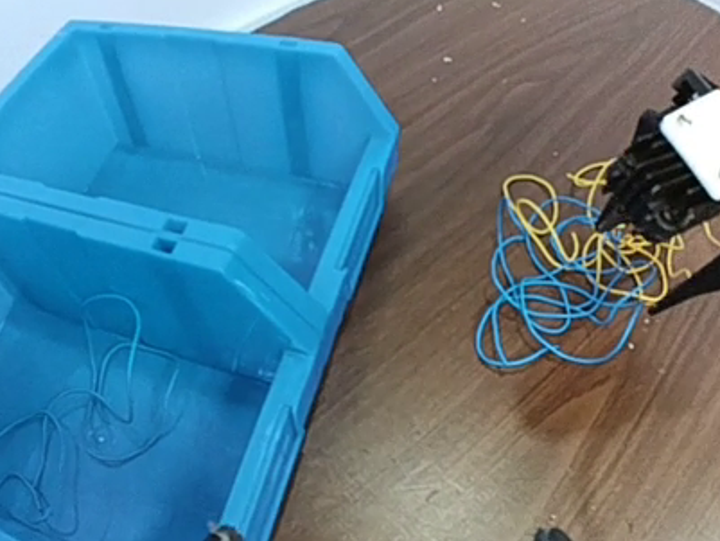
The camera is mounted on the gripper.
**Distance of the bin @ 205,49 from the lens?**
Along the camera's viewing axis, the bin @ 205,49 is 34.8 cm out.

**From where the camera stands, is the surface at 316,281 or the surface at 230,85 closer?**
In the comparison between the surface at 316,281 and the surface at 230,85, the closer to the camera is the surface at 316,281.

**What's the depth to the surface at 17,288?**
In camera coordinates, the surface at 17,288 has a depth of 34.8 cm.

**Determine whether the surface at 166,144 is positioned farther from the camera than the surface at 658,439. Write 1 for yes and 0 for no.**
1

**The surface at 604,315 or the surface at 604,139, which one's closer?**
Weighing the surface at 604,139 against the surface at 604,315 for camera distance, the nearer is the surface at 604,315.

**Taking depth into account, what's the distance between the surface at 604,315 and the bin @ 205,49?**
The estimated distance from the bin @ 205,49 to the surface at 604,315 is 29.7 cm.

